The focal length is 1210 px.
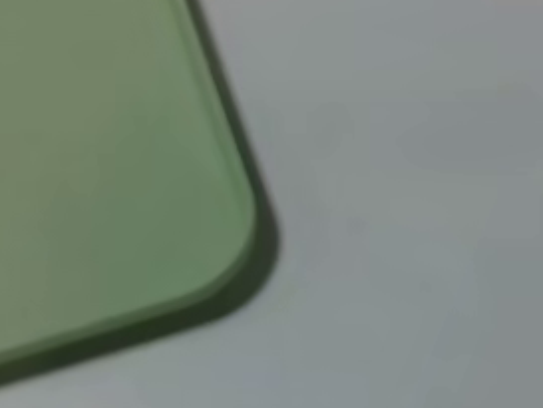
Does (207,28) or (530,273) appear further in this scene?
(207,28)

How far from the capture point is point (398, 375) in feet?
1.258

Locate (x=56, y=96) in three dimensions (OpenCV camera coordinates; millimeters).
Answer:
(-78, -39, 456)

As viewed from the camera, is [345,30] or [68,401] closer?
[68,401]

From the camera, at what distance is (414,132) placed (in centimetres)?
43.8

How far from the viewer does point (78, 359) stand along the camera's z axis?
398mm

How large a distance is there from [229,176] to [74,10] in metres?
0.101

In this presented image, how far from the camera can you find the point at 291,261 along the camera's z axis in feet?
1.352

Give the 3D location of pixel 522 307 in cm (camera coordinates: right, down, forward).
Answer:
(8.2, 3.4, 39.3)

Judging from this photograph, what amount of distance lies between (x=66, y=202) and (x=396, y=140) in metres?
0.118

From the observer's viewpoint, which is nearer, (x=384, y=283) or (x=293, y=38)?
(x=384, y=283)

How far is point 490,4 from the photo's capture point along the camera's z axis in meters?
0.469

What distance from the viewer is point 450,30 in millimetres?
464

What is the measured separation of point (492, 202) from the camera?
418mm

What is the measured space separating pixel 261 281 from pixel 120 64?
4.28 inches

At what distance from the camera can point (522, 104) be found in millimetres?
441

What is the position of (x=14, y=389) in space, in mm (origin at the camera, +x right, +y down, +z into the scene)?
(-82, 60, 394)

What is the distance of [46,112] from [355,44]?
117mm

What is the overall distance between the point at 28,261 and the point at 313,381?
0.346ft

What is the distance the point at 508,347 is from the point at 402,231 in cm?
5.7

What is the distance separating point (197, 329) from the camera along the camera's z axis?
0.401 meters
